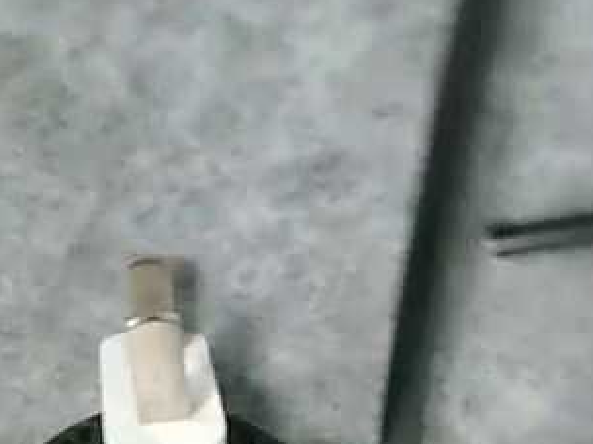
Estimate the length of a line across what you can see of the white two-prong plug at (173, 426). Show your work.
Actual size ≈ 1.6 cm
Edge pixels: (102, 429), (225, 425)
Apparent size = sqrt((225 - 102)^2 + (429 - 425)^2) = 123 px
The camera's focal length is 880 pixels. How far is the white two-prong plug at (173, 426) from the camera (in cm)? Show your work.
Depth = focal length * actual size / apparent size = 880 * 1.6 / 123 = 11.4 cm
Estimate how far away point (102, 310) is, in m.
0.121
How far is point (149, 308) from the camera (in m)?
0.112
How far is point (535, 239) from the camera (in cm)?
10.3
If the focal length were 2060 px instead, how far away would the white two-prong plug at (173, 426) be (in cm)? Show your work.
Depth = focal length * actual size / apparent size = 2060 * 1.6 / 123 = 26.8 cm
